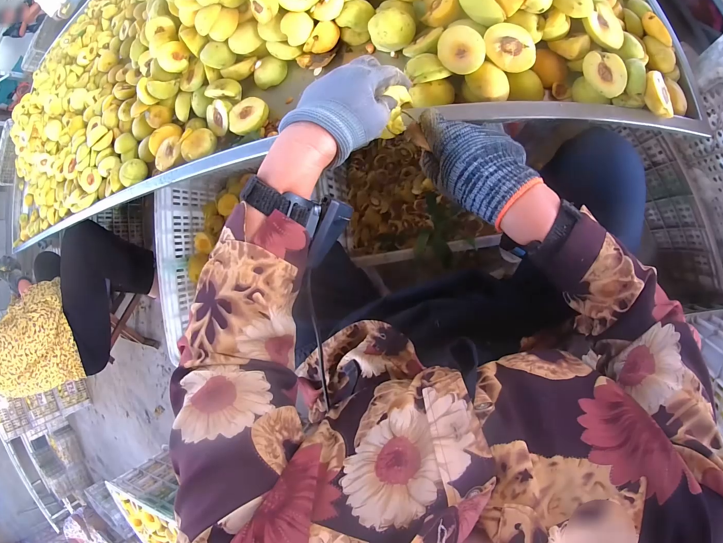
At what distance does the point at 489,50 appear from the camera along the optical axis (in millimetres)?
276

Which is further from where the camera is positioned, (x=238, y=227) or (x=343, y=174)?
(x=343, y=174)

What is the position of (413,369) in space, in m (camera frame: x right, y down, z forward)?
(0.052, 0.098, 0.305)

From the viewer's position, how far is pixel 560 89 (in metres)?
0.309

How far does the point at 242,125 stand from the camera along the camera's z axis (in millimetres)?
400

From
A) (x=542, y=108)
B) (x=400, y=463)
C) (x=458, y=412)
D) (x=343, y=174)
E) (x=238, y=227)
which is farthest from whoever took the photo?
(x=343, y=174)

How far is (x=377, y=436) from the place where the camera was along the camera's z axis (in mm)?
211

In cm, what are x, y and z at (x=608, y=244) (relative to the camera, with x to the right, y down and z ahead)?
(22.1, -2.3, 21.9)

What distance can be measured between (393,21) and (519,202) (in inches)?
10.82

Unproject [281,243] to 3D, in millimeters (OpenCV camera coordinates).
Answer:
(-64, -23, 248)

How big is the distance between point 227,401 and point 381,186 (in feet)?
1.805

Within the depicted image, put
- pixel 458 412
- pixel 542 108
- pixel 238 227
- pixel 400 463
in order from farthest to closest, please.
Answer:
pixel 542 108, pixel 238 227, pixel 458 412, pixel 400 463

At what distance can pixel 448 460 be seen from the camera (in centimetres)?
17.3

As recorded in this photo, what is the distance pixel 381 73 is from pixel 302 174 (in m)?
0.123

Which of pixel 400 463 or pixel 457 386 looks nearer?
pixel 400 463

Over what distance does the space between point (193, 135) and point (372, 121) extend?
0.333m

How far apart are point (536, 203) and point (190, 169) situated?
1.495 ft

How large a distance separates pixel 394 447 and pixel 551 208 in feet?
0.741

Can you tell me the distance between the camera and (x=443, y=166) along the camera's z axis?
0.913ft

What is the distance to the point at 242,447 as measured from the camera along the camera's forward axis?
0.588 ft

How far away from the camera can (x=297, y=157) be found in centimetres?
23.5

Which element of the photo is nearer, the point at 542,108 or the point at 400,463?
the point at 400,463

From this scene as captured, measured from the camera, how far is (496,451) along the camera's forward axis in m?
0.161
